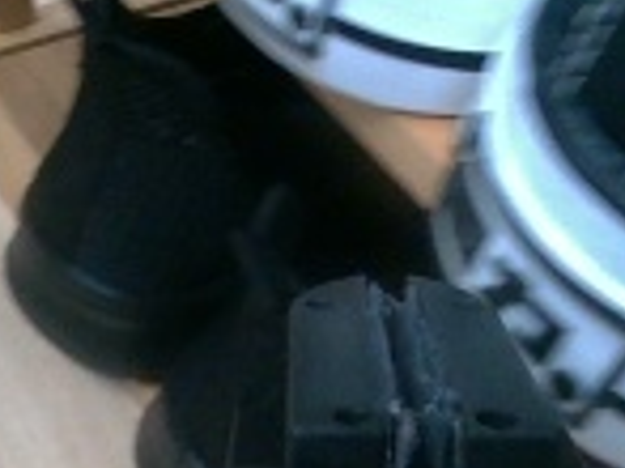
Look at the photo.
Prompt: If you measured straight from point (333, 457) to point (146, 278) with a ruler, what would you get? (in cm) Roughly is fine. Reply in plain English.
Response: The estimated distance from point (146, 278) to point (333, 457) is 20 centimetres.

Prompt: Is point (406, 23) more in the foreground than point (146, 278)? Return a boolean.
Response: true

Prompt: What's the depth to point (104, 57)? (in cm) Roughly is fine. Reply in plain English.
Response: The z-distance from the camera to point (104, 57) is 24 centimetres.

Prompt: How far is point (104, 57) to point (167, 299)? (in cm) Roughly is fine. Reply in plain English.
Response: In the real scene, point (104, 57) and point (167, 299) are separated by 8 centimetres, point to point.

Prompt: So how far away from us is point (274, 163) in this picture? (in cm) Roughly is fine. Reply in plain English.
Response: The picture puts point (274, 163) at a depth of 24 centimetres.

